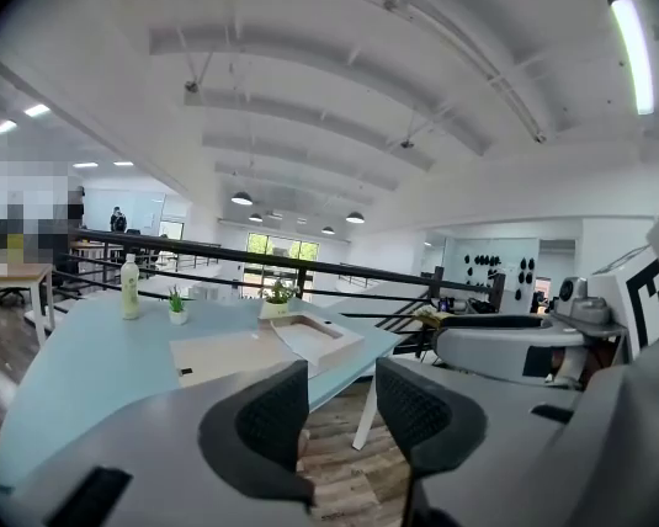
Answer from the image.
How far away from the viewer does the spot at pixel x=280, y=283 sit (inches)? 31.4
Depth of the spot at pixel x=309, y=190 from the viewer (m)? 5.704
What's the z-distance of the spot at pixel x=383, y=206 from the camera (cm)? 574.2
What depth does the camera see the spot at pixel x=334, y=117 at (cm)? 314.3
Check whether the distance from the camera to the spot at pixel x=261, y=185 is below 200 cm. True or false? False.
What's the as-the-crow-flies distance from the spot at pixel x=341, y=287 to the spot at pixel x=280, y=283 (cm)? 649.6
